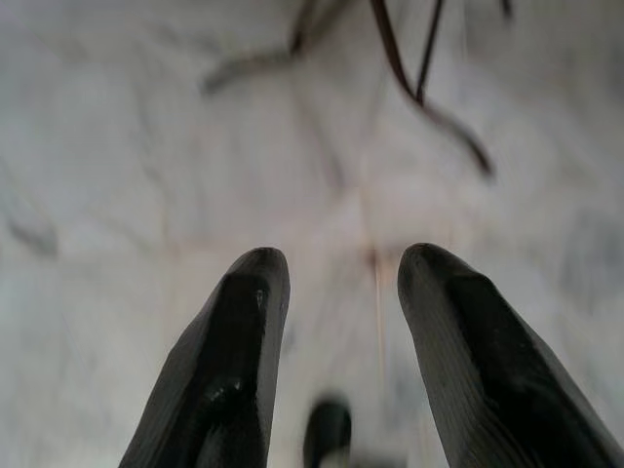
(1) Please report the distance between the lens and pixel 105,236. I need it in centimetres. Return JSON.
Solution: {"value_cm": 80}
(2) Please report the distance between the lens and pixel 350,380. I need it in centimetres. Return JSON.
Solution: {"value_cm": 66}
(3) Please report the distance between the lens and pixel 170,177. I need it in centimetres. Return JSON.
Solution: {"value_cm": 83}
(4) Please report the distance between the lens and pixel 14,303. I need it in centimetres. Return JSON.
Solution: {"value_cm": 75}
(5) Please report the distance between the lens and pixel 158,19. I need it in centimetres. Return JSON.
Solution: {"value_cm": 94}
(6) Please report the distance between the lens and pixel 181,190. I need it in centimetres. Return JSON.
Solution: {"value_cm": 82}
